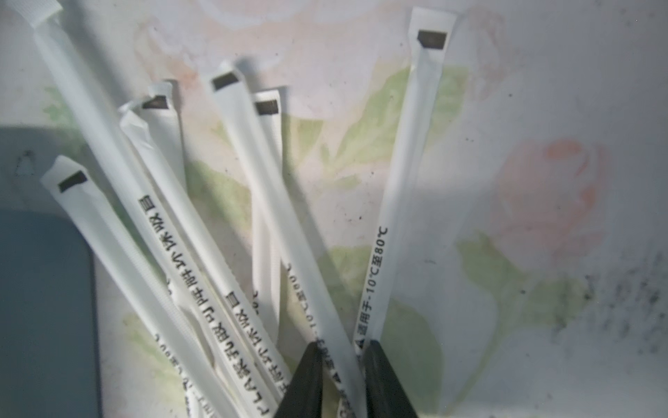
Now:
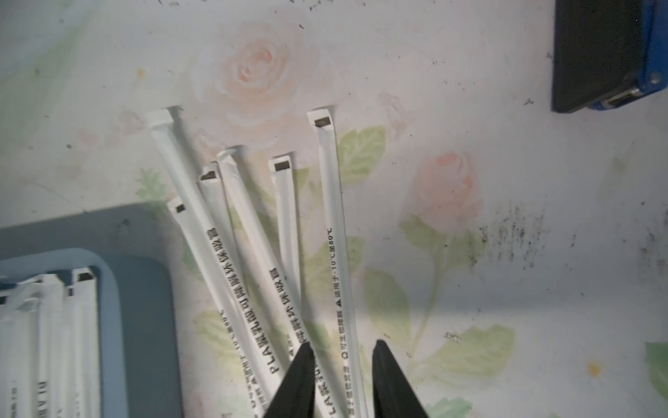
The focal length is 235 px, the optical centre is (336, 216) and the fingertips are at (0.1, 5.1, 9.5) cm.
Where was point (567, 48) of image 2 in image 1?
out of view
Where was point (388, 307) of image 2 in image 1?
[411, 363]
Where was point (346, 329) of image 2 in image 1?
[347, 383]
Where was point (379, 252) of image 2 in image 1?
[414, 281]
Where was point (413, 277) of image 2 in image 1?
[459, 329]
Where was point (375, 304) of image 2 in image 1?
[393, 355]
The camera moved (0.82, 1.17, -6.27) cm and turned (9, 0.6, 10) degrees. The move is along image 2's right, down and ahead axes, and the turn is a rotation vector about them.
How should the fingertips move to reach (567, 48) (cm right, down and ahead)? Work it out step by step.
Match in image 1: out of view, so can't triangulate
Depth ≈ 15.1 cm
Right of the camera ≈ 14.8 cm
Down from the camera ≈ -10.1 cm
From the fingertips = (right, down, depth) − fingertips = (14.8, -10.1, 15.1) − (0.1, 5.1, 9.5) = (14.7, -15.2, 5.6) cm
Between the fingers? no
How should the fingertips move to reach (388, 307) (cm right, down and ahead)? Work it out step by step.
Match in image 1: (411, 363)
Lens distortion: small
Corrected for the turn = (411, 363) rotated by (-9, -0.6, -10) degrees = (447, 402)
Shift in y = 402 − 307 = 95 px
Pixels from centre = 402 − 216 = 186 px
Depth = (focal length × move down − pixels from centre × move ahead) ÷ shift = (235 × 1.17 − 186 × (-6.27)) ÷ 95 = (274.95 − (-1166.22)) ÷ 95 = 1441.17 ÷ 95 = 15.2 cm
Right of the camera ≈ 3.3 cm
Down from the camera ≈ 5.5 cm
From the fingertips = (right, down, depth) − fingertips = (3.3, 5.5, 15.2) − (0.1, 5.1, 9.5) = (3.2, 0.4, 5.7) cm
Between the fingers? no
